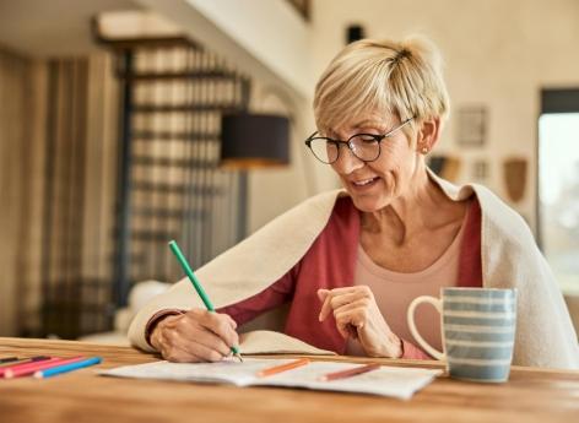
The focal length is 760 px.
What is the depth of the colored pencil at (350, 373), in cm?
92.9
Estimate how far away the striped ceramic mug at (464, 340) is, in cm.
93.3
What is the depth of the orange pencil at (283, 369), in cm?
97.9
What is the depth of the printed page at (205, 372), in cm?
96.2
